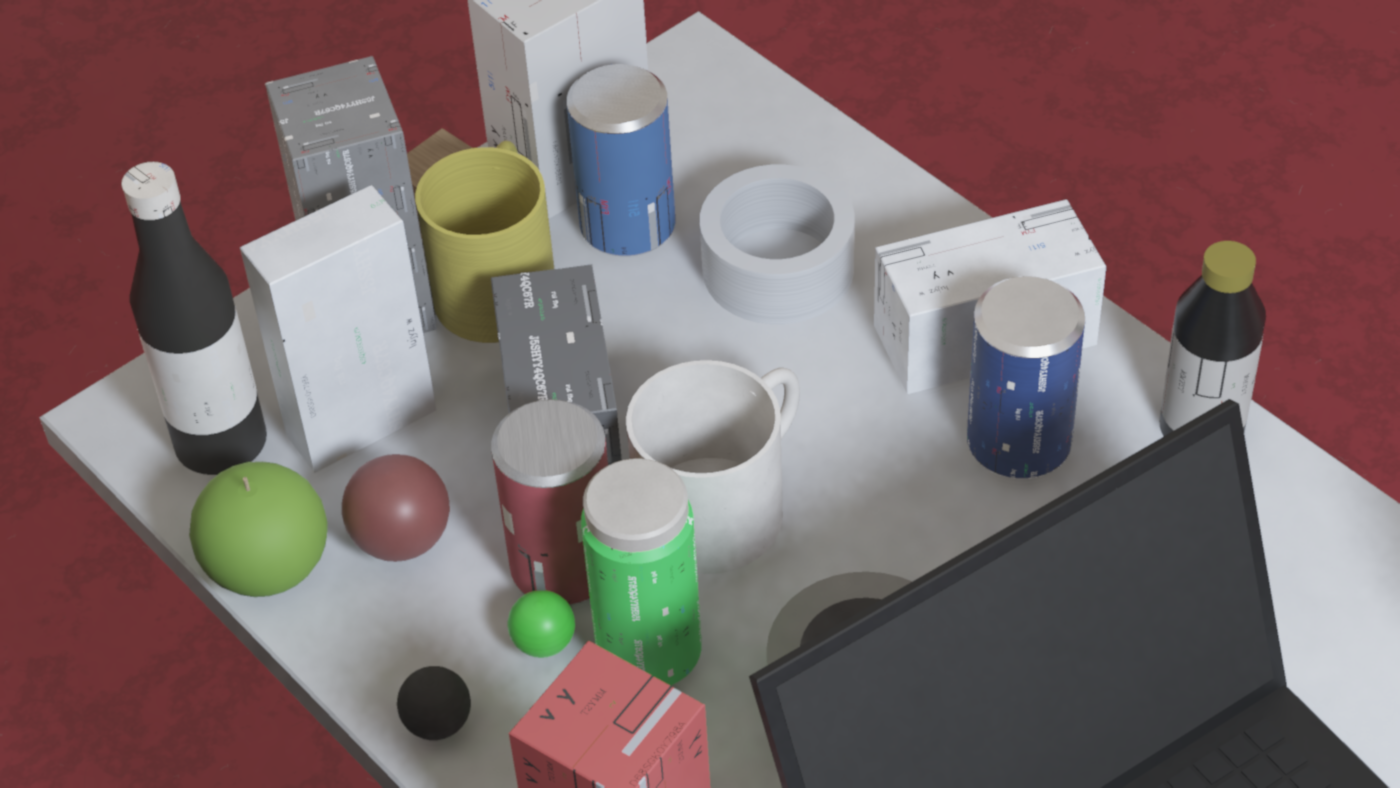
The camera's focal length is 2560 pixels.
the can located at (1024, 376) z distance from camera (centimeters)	152
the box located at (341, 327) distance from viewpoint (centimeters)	155
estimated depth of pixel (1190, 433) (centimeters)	137
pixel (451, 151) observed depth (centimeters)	174
